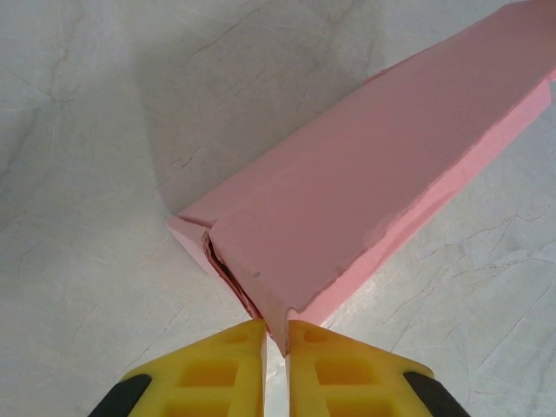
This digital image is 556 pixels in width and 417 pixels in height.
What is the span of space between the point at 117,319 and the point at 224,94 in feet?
0.448

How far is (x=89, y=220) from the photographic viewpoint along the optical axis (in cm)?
17.3

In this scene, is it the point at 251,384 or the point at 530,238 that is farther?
the point at 530,238

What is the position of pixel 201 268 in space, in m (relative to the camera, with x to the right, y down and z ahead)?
(-0.040, 0.033, 0.190)

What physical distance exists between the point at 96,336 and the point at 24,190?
0.264ft

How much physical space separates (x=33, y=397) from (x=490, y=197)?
318mm

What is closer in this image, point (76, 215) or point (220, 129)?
point (76, 215)

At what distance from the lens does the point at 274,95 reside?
0.209 meters

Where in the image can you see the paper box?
(373,190)

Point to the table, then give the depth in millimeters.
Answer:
(87, 130), 175 millimeters

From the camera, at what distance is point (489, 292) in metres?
0.259

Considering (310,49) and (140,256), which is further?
(310,49)

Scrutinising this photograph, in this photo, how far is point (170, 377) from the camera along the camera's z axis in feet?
0.206

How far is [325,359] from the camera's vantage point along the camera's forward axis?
70 mm

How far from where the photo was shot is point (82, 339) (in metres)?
0.169

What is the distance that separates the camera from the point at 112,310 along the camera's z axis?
0.572 feet

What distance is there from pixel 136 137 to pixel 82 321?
9.8 centimetres

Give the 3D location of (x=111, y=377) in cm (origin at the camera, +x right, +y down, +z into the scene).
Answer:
(-8.3, 8.6, 17.3)

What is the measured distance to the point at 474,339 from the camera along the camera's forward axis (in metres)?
0.252
